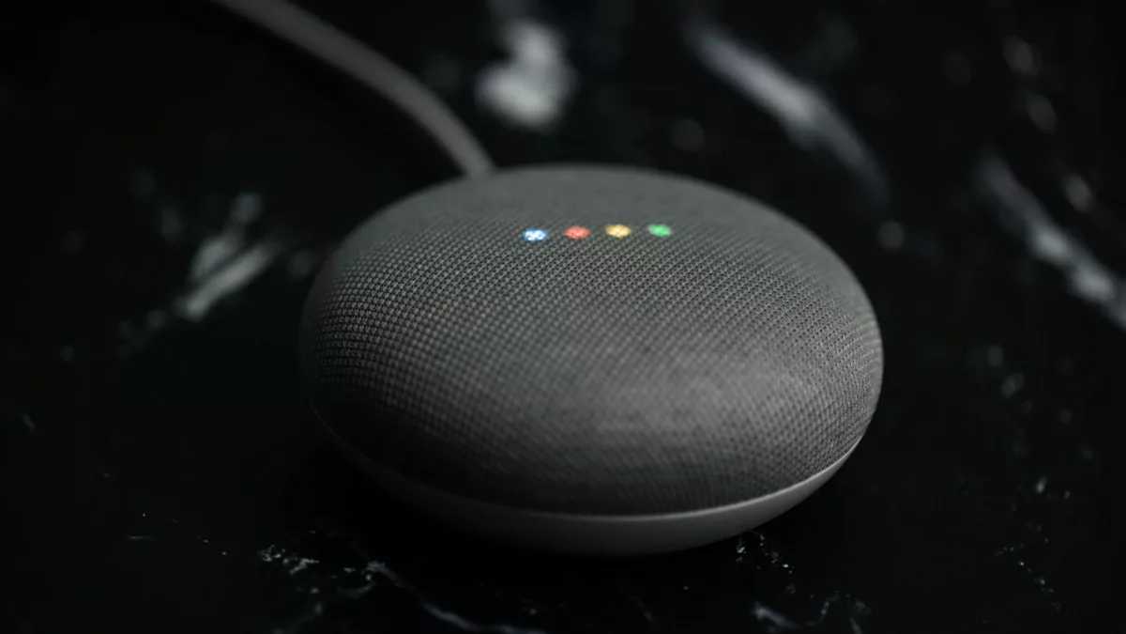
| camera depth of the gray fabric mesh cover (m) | 0.280 |
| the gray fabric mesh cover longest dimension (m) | 0.098 |
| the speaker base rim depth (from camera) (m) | 0.278 |
